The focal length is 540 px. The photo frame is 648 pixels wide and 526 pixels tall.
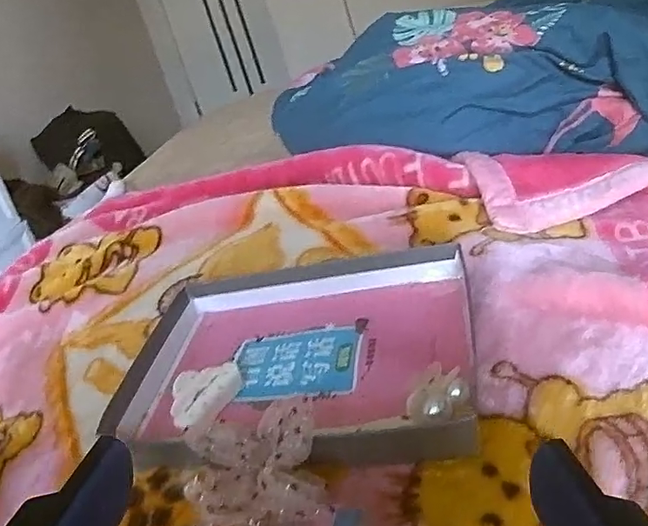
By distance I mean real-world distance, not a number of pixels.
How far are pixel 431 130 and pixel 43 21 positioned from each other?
8.297 feet

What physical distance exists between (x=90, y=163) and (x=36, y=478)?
6.590ft

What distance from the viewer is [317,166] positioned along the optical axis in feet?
2.501

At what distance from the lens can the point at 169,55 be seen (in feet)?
11.132

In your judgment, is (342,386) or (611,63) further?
(611,63)

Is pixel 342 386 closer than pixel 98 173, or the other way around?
pixel 342 386

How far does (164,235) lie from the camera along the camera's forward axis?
808 mm

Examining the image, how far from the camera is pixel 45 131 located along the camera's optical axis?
2243mm

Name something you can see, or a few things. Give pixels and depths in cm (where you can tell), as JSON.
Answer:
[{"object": "lace bow", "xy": [258, 452]}, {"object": "shallow grey box", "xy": [154, 356], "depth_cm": 50.4}]

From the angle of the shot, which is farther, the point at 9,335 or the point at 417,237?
the point at 9,335

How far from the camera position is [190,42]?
10.986 feet

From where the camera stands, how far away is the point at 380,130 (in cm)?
72.5

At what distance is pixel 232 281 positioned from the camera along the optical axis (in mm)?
574

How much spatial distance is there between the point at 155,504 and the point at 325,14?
8.847ft

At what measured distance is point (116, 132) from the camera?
2.339 meters

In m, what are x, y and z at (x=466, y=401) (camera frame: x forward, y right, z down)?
(0.360, 0.101, 0.097)

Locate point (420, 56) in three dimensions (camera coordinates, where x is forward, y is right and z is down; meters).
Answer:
(0.719, 0.137, -0.299)

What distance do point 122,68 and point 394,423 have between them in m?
3.205
